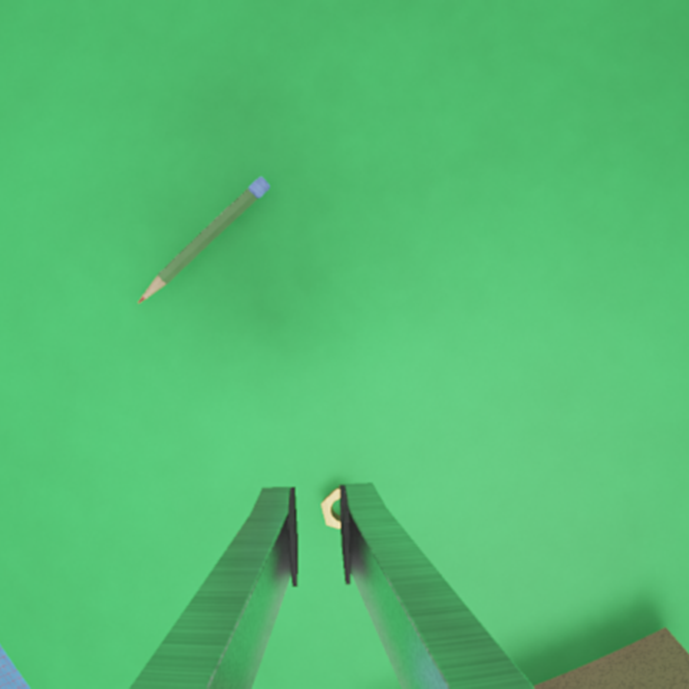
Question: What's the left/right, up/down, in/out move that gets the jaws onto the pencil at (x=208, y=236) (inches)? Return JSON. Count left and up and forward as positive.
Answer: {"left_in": 2.1, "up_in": 3.1, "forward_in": 5.7}

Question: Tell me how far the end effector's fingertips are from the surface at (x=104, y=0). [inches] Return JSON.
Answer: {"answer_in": 13.2}

